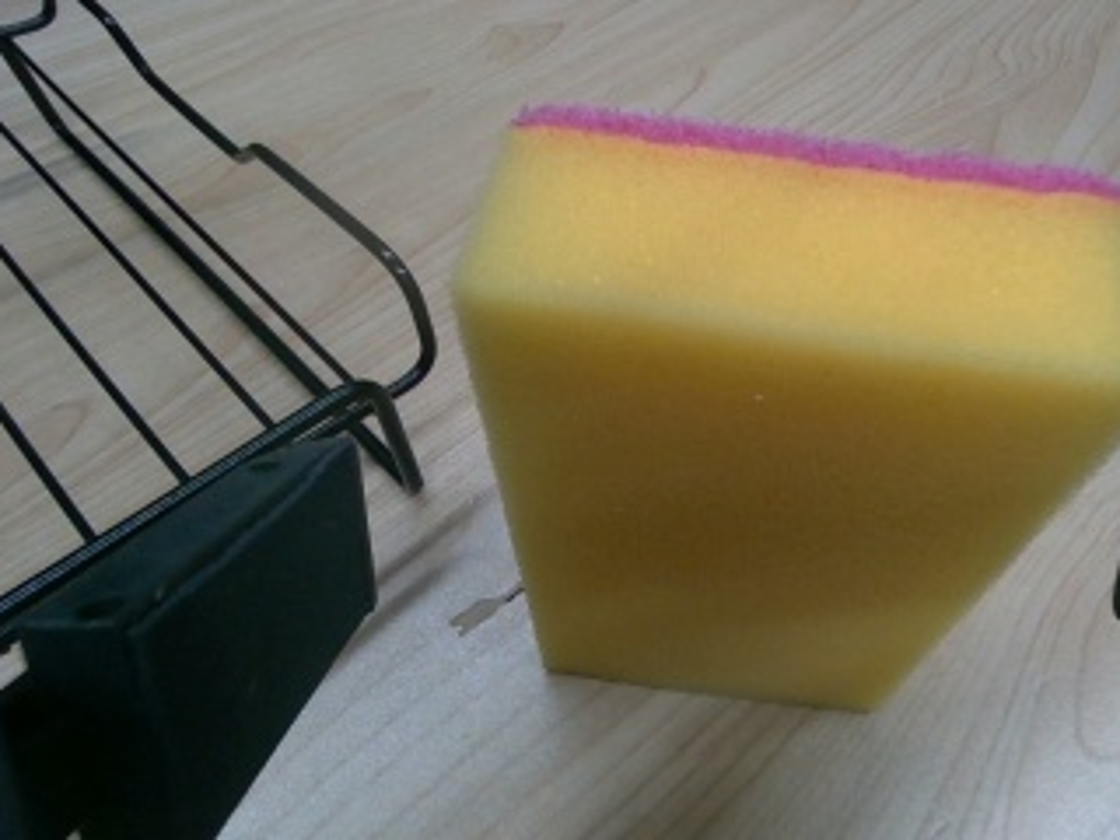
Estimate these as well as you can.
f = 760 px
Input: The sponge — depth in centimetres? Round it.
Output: About 7 cm from the camera.
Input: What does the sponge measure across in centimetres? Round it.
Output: About 7 cm, judging by the image.
